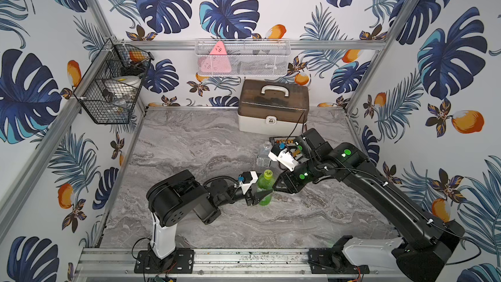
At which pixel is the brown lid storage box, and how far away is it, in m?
(264, 107), 0.968 m
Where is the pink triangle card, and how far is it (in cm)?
(218, 61), 92.0 cm
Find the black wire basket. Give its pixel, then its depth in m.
(108, 92), 0.841 m
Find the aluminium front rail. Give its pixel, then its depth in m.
(252, 261), 0.772 m
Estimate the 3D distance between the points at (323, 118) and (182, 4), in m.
0.89
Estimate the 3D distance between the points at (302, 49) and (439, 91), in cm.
52.2
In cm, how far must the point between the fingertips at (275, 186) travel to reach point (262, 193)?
7.5
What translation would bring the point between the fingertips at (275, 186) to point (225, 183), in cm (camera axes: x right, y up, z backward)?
-16.3, 0.9, -0.5
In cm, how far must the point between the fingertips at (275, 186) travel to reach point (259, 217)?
22.8
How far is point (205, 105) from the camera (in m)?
1.29
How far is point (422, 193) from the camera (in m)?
0.77
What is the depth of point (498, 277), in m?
0.54
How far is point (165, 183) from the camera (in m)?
0.53
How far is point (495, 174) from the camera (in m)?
0.55
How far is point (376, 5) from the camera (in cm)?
84.5
